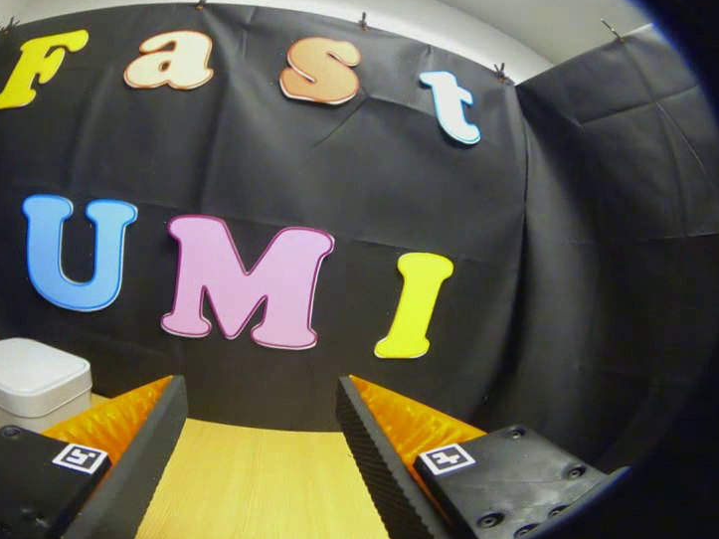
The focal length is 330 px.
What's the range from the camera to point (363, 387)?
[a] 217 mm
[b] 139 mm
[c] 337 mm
b
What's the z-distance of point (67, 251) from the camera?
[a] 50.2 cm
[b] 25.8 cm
a
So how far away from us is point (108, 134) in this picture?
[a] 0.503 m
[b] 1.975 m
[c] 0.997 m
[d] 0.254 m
a
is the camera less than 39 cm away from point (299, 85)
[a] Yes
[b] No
b
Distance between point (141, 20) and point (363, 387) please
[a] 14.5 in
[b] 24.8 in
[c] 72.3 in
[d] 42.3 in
d
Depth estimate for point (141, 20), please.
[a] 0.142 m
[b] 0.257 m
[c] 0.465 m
c
